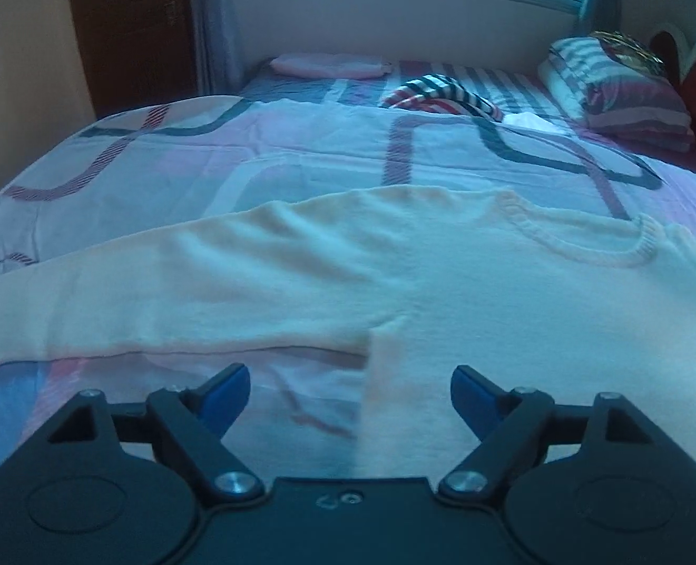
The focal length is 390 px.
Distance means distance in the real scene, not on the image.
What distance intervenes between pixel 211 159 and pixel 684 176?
0.63m

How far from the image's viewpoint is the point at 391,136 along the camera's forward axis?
42.6cm

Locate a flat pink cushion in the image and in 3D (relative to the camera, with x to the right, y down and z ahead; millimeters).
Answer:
(330, 64), at (-77, -933, 1504)

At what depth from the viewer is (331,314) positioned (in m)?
0.23

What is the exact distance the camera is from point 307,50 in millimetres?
1690

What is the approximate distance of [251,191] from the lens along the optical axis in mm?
337

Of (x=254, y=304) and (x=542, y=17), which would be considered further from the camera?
(x=542, y=17)

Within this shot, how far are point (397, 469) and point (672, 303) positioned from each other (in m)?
0.25

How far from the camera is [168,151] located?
0.40 meters

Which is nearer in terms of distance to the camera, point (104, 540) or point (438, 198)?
point (104, 540)

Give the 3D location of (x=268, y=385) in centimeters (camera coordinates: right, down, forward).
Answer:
(-4.2, 5.5, 20.1)

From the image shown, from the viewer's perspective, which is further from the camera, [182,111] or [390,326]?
[182,111]

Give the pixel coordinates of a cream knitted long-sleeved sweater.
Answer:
(467, 299)

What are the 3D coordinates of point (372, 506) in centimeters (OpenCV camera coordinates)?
(0.4, 3.6, 5.6)

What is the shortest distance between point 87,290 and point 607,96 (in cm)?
153.8

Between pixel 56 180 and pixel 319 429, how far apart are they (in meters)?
0.42

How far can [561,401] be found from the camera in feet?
0.60

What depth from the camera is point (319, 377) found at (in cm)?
20.4

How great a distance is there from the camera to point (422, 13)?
1.52 m
